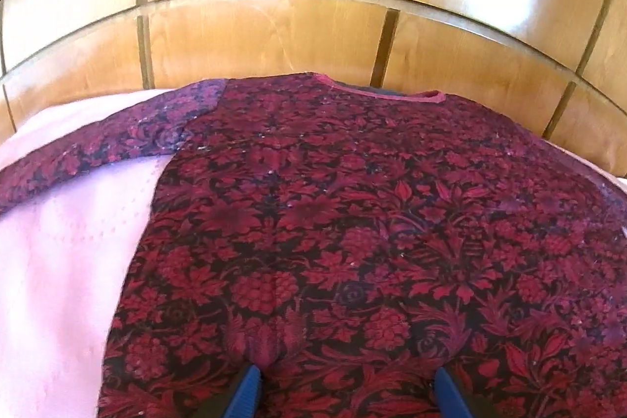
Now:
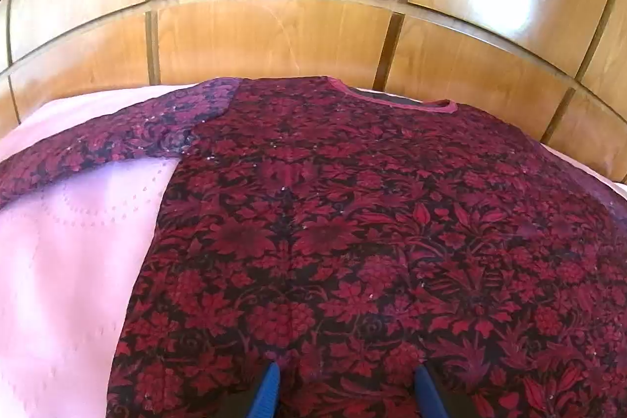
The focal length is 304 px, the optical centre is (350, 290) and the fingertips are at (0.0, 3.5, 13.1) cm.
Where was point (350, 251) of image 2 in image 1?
[332, 225]
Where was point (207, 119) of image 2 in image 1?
[198, 115]
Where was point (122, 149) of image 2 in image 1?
[118, 150]
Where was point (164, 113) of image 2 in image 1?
[156, 114]
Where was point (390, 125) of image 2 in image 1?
[374, 116]
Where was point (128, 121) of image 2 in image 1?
[120, 125]
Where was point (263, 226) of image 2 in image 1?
[250, 206]
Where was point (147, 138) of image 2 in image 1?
[141, 137]
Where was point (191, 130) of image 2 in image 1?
[184, 127]
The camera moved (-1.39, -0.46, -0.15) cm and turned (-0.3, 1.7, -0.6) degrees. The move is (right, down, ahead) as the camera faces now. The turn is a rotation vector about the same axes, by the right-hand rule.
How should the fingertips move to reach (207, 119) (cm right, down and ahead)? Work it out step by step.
Match in image 1: (198, 115)
Lens distortion: too large to triangulate
Depth by eye ≈ 19.5 cm
Right of the camera ≈ -11.4 cm
Down from the camera ≈ -13.6 cm
Offset = (right, down, depth) − fingertips = (-11.4, -13.6, 19.5) − (0.0, 3.5, 13.1) = (-11.4, -17.1, 6.4) cm
Would the fingertips close on that exact spot? no
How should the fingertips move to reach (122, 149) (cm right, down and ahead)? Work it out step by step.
Match in image 1: (118, 150)
Lens distortion: too large to triangulate
Depth by eye ≈ 16.1 cm
Right of the camera ≈ -17.1 cm
Down from the camera ≈ -10.5 cm
Offset = (right, down, depth) − fingertips = (-17.1, -10.5, 16.1) − (0.0, 3.5, 13.1) = (-17.1, -14.0, 3.0) cm
Would the fingertips close on that exact spot? no
